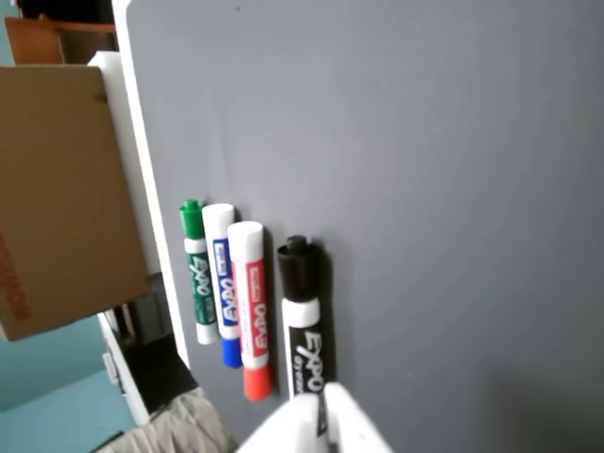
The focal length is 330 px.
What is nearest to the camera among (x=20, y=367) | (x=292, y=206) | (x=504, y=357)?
(x=504, y=357)

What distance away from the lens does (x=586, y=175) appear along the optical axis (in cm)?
6.5

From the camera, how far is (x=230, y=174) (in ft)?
0.643

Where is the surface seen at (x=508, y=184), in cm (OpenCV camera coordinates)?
(4.9, -1.1, 7.7)

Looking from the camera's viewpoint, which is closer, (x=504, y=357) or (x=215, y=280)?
(x=504, y=357)

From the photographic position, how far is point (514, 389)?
87mm

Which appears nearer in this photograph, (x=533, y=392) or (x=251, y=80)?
(x=533, y=392)

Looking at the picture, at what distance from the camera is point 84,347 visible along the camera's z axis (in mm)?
2483

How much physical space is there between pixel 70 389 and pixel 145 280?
8.508ft

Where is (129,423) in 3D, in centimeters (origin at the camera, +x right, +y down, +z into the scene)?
(-116.6, 131.3, 223.5)

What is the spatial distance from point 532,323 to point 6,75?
693mm

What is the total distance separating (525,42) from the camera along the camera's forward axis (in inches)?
2.68

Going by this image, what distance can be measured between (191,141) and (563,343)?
0.231 m

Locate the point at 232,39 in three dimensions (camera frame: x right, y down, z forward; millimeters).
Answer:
(-33, -93, 160)

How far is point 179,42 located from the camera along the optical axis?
21.1 cm

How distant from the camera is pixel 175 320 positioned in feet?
1.432

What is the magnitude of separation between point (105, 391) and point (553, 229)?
10.193 feet

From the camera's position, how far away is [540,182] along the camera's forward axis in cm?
7.2

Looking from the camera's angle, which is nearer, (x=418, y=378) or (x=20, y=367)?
(x=418, y=378)

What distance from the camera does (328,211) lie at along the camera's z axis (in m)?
0.132

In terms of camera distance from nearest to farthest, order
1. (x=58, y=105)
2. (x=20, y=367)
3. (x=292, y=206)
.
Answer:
1. (x=292, y=206)
2. (x=58, y=105)
3. (x=20, y=367)

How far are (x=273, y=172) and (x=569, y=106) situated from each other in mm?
115

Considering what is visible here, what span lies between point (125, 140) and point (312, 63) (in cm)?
58.0
